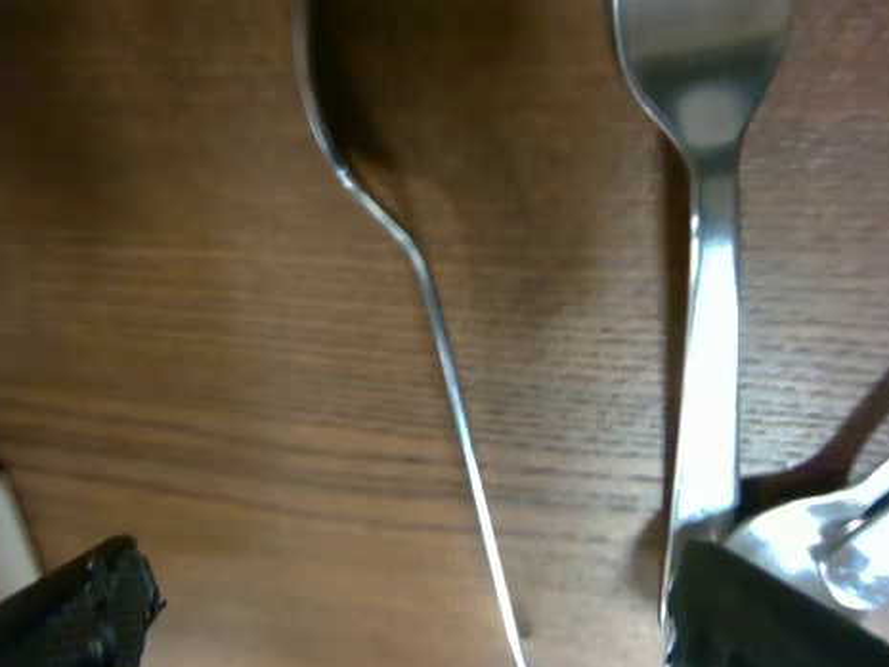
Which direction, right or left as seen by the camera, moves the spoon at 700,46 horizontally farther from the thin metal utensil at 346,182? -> right
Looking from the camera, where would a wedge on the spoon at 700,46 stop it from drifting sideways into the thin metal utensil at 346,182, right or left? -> left
